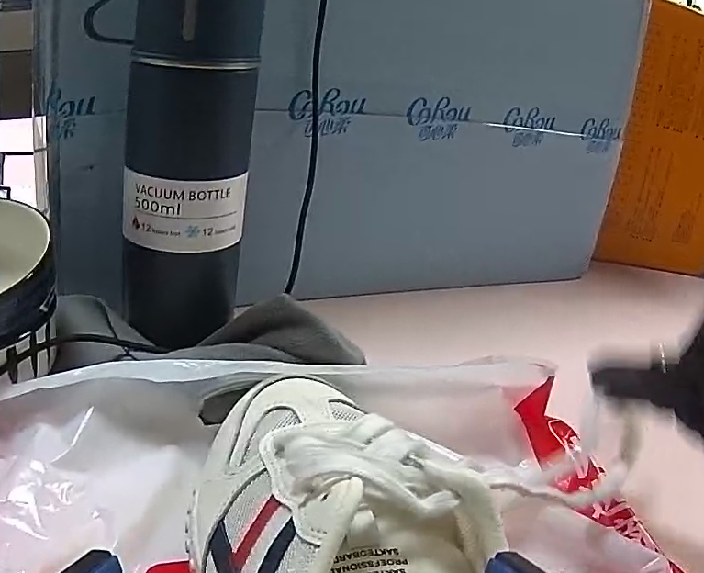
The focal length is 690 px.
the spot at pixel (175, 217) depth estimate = 34 centimetres
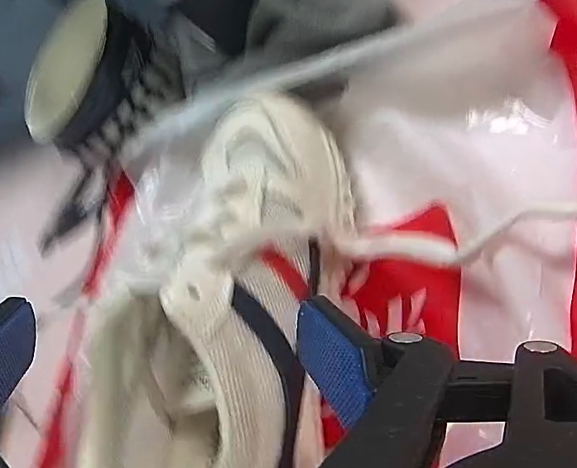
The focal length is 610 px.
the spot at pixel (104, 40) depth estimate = 36 centimetres
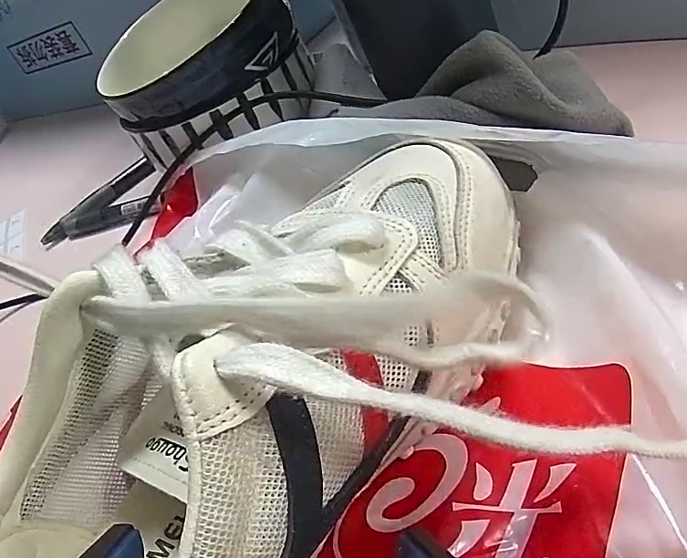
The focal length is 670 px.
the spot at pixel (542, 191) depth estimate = 25 centimetres
